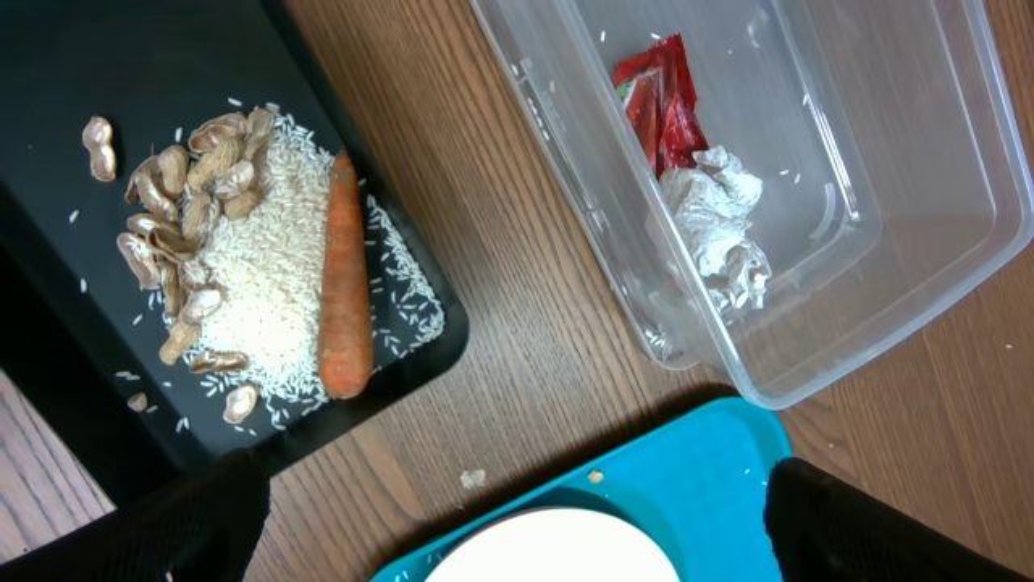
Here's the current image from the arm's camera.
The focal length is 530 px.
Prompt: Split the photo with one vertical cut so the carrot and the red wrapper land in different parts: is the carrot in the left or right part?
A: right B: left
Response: B

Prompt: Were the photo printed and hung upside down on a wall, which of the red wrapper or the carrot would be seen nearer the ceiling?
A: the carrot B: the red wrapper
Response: A

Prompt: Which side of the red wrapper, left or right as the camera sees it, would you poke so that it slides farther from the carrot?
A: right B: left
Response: B

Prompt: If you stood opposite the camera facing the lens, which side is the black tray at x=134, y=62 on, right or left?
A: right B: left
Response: A

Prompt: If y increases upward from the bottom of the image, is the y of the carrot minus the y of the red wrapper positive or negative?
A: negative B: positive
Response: A

